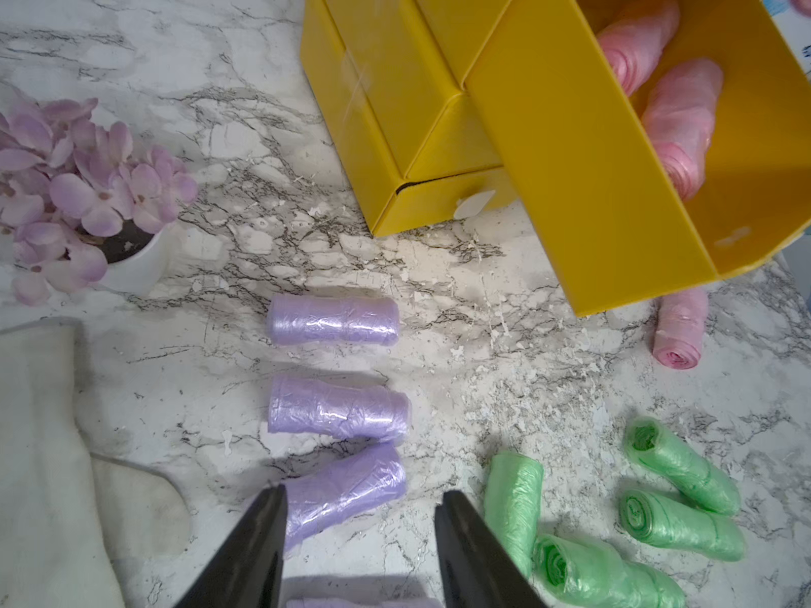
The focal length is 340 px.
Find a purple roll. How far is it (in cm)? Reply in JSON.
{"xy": [304, 317], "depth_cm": 24.9}
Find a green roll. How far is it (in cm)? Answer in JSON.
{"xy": [655, 448], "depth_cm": 30.8}
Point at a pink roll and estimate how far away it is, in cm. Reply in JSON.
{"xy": [683, 313], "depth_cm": 37.0}
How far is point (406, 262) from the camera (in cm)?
32.6
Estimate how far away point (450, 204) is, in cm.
31.5
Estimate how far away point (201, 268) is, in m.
0.269
